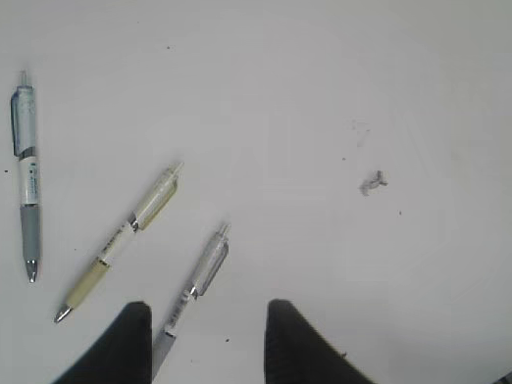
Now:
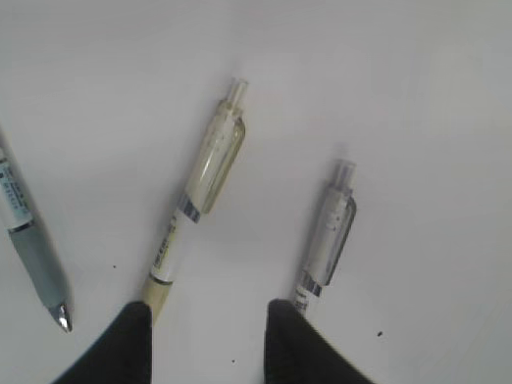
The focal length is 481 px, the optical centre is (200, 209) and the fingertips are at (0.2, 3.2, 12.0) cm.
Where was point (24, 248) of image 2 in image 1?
[25, 218]
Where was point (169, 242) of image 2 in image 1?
[116, 239]
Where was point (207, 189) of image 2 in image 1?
[147, 214]
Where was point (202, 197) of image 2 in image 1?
[143, 218]
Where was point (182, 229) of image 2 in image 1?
[126, 234]
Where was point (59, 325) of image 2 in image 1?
[28, 274]
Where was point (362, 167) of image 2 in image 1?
[233, 230]
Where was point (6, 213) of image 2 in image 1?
[24, 193]
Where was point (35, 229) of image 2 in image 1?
[36, 210]
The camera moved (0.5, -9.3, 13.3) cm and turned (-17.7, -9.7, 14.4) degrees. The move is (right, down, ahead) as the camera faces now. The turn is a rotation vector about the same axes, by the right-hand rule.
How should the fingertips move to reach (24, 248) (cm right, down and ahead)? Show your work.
In image 1: (25, 218)
Lens distortion: small
Without the rotation = (25, 218) rotated by (17.7, 9.7, -14.4) degrees = (98, 103)
Parallax in y = 103 − 248 = -145 px
Pixels from centre = 103 − 209 = -106 px
Depth = (focal length × move down − pixels from centre × move ahead) / parallax = (481 × (-9.3) − (-106) × 13.3) / (-145) = (-4473.3 − (-1409.8)) / (-145) = -3063.5 / (-145) = 21.1 cm
Right of the camera = (x − centre x) × depth / focal length = (24 − 200) × 21.1 / 481 = -7.7 cm
Down from the camera = (y − centre y) × depth / focal length = (248 − 209) × 21.1 / 481 = 1.7 cm
Offset = (right, down, depth) − fingertips = (-7.7, 1.7, 21.1) − (0.2, 3.2, 12.0) = (-7.9, -1.5, 9.1) cm
If I closed now, would that point be between the fingertips? no
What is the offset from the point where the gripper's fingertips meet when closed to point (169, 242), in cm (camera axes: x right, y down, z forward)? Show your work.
In image 1: (116, 239)
Lens distortion: small
Without the rotation = (116, 239) rotated by (17.7, 9.7, -14.4) degrees = (188, 100)
Parallax in y = 100 − 242 = -142 px
Pixels from centre = 100 − 209 = -109 px
Depth = (focal length × move down − pixels from centre × move ahead) / parallax = (481 × (-9.3) − (-109) × 13.3) / (-142) = (-4473.3 − (-1449.7)) / (-142) = -3023.6 / (-142) = 21.3 cm
Right of the camera = (x − centre x) × depth / focal length = (169 − 200) × 21.3 / 481 = -1.4 cm
Down from the camera = (y − centre y) × depth / focal length = (242 − 209) × 21.3 / 481 = 1.5 cm
Offset = (right, down, depth) − fingertips = (-1.4, 1.5, 21.3) − (0.2, 3.2, 12.0) = (-1.6, -1.7, 9.3) cm
If I closed now, would that point be between the fingertips? no
